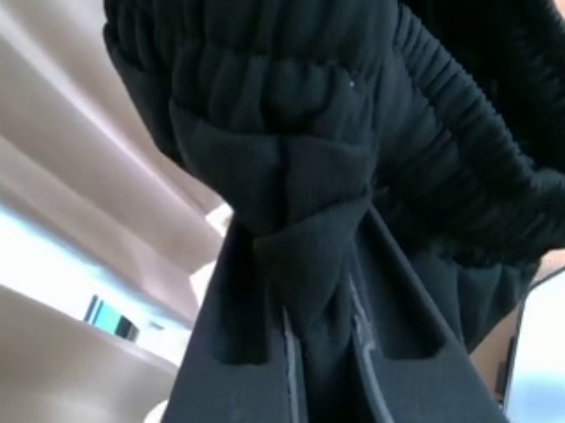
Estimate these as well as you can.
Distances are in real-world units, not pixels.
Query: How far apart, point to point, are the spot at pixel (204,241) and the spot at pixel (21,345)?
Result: 52.4 cm.
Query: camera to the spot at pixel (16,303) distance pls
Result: 82.1 cm.
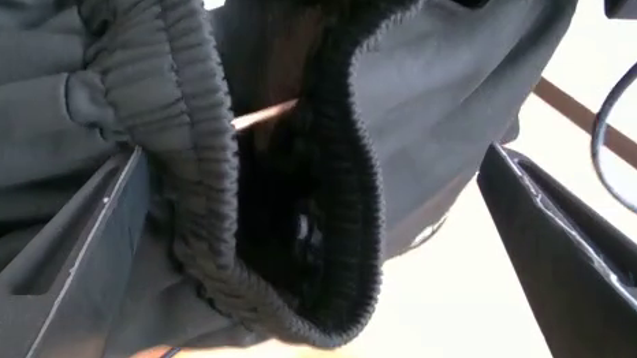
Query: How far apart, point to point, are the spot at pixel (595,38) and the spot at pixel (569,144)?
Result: 32.5 cm.
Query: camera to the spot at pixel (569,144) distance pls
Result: 147.8 cm.
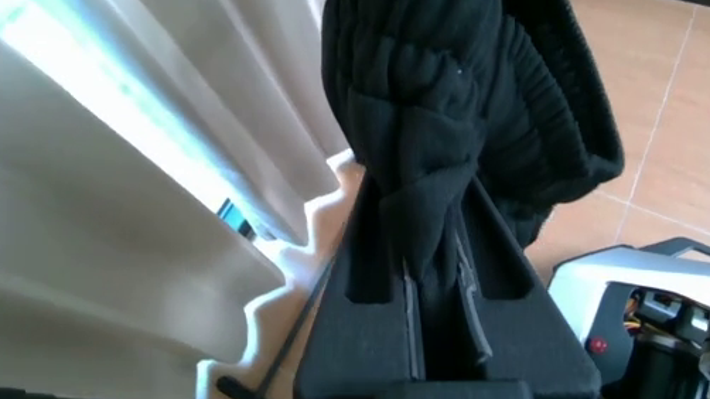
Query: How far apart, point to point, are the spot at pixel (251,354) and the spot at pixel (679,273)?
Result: 108.4 cm.
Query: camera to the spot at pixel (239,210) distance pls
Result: 116.9 cm.
